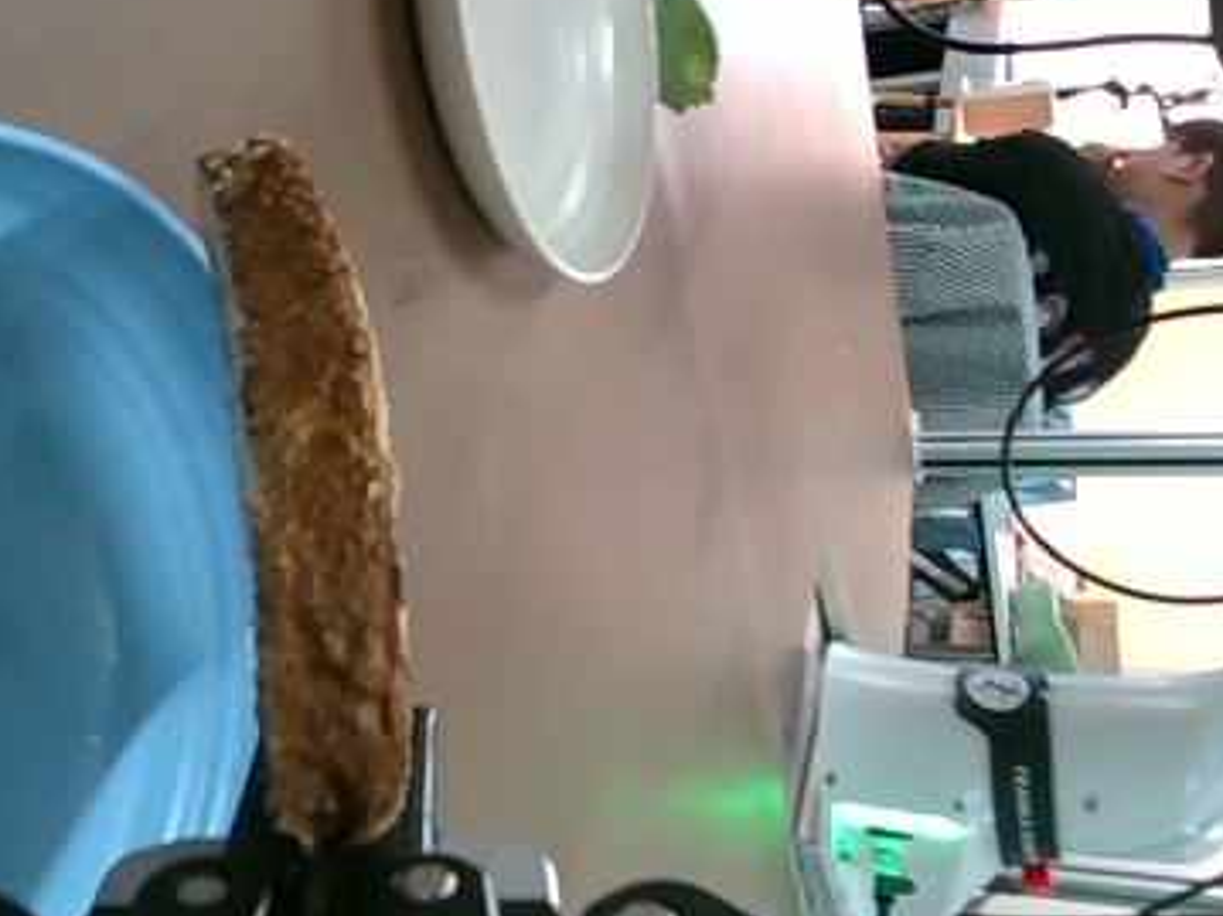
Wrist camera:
(1) Looking at the picture, what's the actual width of the slice?
Solution: My estimate is 1.6 cm.
(2) If you measured the slice with a tape, what would you get along its longest side?
Solution: I make the slice about 8.3 cm.
(3) Depth to the slice, please.
Solution: About 13.4 cm from the camera.
